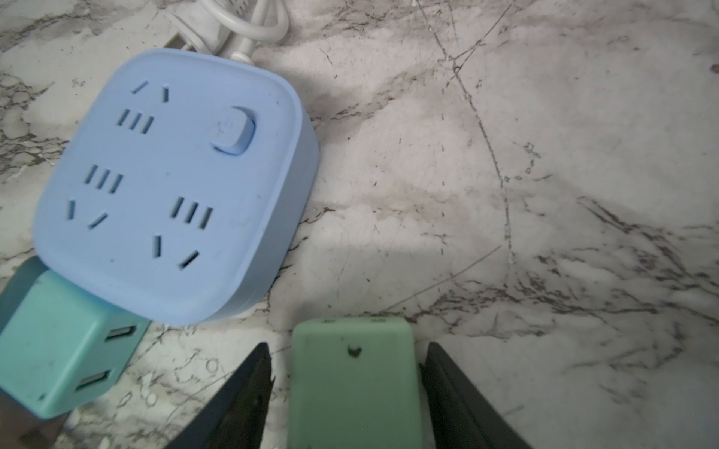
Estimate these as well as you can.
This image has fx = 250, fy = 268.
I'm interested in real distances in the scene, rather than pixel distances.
Operator: Give me the direct distance from the point at x=296, y=216 to the point at x=136, y=239.
Robot: 57 millimeters
Operator: Which one's further back, the point at x=355, y=138 or the point at x=264, y=158?
Robot: the point at x=355, y=138
Operator: Camera distance of the point at x=296, y=216?
Robot: 108 millimeters
Operator: Estimate the real-world distance between the point at x=355, y=138 and the point at x=272, y=192.
Robot: 53 millimeters
Operator: Camera distance of the point at x=164, y=328?
Robot: 113 millimeters
Operator: If I'm looking through this camera, how far away is the point at x=77, y=206?
Robot: 97 millimeters
Operator: How far into the scene is the point at x=136, y=239, counting from the camera?
Robot: 91 millimeters
Operator: Estimate depth: the point at x=272, y=192.
Robot: 91 millimeters
